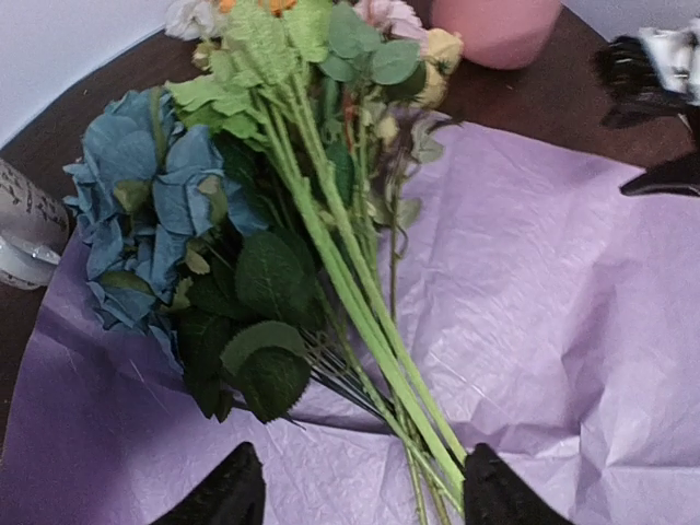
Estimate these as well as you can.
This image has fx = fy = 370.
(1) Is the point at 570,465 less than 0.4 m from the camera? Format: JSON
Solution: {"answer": true}
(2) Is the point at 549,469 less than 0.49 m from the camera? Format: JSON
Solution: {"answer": true}
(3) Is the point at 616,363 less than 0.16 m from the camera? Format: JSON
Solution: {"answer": false}
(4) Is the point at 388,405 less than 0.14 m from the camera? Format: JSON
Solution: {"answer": false}
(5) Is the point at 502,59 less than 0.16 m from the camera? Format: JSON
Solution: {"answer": false}
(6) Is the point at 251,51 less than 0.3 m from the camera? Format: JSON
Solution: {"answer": true}
